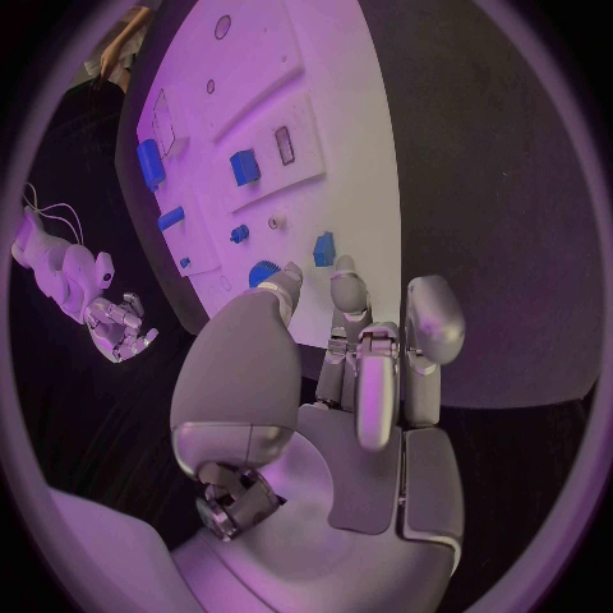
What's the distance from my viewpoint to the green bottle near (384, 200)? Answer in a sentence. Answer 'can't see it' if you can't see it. can't see it
Point to a small blue block, then give the depth in metres. Answer 'can't see it' if you can't see it. (326, 247), 0.14 meters
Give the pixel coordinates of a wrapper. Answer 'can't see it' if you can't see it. can't see it
